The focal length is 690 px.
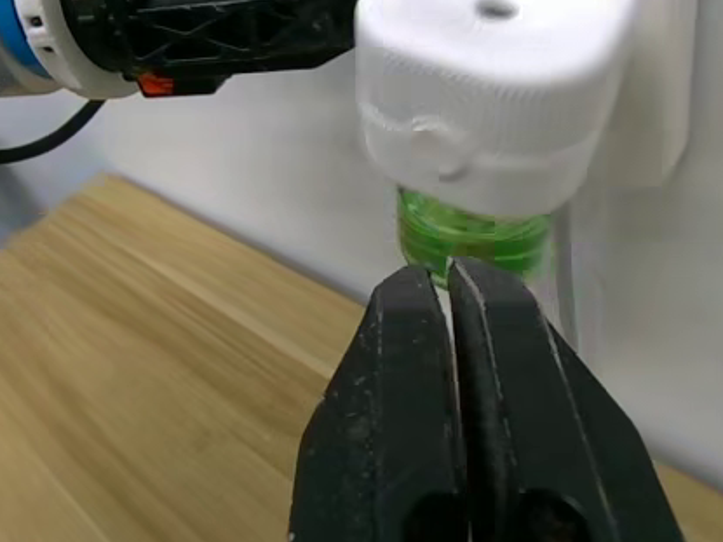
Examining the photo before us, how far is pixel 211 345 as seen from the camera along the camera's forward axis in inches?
17.50

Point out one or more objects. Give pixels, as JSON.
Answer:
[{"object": "bottle", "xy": [471, 234]}]

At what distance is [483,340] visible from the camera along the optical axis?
0.245 feet

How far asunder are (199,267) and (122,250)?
8.2 cm

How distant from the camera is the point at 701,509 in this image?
308mm

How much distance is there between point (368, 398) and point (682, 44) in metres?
0.16

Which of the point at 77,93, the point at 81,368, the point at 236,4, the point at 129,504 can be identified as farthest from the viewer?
the point at 81,368

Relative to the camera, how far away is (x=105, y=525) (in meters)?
0.37

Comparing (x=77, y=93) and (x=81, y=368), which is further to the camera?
(x=81, y=368)

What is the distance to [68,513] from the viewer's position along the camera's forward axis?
0.39 meters

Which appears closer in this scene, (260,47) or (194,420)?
(260,47)

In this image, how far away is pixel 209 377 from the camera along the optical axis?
42.8 cm

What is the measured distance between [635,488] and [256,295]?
416mm

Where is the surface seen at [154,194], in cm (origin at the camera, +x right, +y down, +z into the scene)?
(-18.1, -6.7, 59.4)

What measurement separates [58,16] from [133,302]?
1.029 ft

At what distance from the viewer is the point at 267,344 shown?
1.426 ft

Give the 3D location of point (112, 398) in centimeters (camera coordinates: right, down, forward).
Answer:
(-15.6, 7.9, 43.5)

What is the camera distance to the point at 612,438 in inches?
2.57
